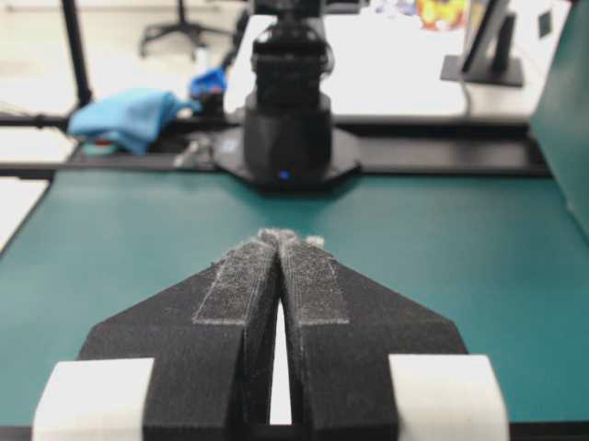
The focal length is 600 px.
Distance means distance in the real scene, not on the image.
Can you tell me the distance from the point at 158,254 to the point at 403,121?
1.609 feet

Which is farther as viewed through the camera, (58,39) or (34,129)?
(58,39)

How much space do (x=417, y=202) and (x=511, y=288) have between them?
19.2 cm

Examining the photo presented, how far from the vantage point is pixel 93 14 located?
153.96 inches

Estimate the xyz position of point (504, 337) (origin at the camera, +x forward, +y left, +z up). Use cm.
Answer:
(55.2, -19.7, -10.0)

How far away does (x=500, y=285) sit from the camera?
2.042 feet

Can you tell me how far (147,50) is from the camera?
10.666 feet

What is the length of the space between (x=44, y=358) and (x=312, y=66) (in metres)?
0.436

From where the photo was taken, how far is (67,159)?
32.48 inches

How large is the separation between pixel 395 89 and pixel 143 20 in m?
3.102

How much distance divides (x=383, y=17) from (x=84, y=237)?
122.7cm

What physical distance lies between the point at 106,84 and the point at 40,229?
2226 mm

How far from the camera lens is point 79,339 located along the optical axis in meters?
0.535

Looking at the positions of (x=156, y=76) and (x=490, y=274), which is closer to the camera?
(x=490, y=274)

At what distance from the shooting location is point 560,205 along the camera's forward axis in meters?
0.778

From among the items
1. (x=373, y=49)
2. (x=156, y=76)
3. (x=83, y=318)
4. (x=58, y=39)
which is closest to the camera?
(x=83, y=318)

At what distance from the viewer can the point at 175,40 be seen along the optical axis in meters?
3.432

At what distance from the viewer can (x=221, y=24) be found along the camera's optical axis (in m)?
3.565

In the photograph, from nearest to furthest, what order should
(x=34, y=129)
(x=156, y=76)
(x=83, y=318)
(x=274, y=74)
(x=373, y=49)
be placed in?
(x=83, y=318) < (x=274, y=74) < (x=34, y=129) < (x=373, y=49) < (x=156, y=76)

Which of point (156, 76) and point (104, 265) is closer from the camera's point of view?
point (104, 265)

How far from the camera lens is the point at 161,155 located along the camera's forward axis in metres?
0.850

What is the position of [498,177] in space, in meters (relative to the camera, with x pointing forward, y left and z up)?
(0.842, -0.292, 0.072)

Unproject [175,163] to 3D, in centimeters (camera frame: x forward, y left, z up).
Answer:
(82.6, 15.9, 9.1)
